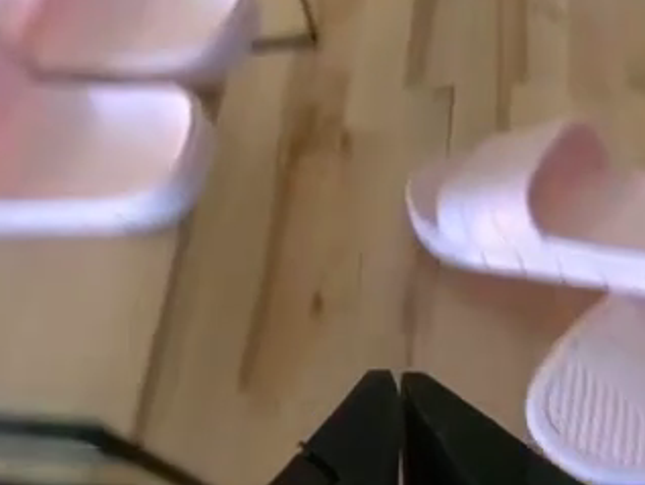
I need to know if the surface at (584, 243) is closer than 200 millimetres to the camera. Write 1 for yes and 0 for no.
0
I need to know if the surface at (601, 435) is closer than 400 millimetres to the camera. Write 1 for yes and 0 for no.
1
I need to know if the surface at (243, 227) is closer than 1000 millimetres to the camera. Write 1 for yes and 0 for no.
1
